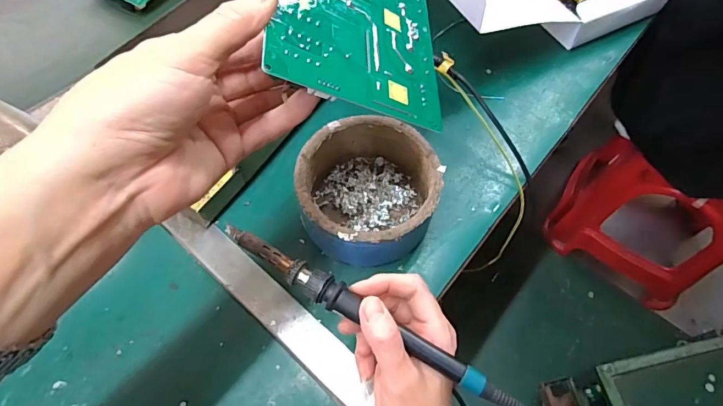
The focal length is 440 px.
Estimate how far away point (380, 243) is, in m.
0.363
